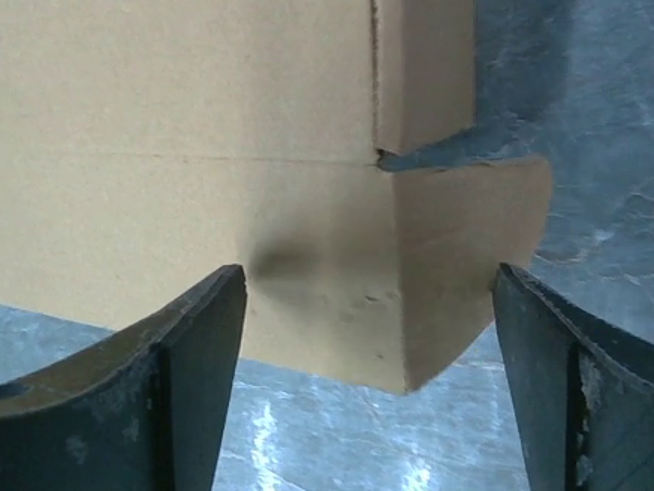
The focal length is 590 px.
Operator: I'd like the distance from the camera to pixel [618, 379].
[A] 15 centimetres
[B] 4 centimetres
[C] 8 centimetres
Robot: [C]
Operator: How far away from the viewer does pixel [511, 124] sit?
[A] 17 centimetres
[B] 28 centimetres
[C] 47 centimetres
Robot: [A]
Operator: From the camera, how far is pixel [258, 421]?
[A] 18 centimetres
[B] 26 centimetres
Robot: [B]
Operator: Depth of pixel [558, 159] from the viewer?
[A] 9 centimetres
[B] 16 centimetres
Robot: [B]
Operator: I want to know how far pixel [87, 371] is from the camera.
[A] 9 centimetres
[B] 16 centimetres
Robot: [A]
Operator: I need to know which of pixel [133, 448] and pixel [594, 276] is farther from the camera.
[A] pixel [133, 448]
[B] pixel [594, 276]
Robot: [B]
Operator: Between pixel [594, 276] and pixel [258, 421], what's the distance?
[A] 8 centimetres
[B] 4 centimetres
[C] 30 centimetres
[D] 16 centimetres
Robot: [D]
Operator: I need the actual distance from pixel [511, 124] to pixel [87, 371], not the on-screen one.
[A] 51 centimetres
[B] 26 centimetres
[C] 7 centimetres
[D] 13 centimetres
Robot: [D]
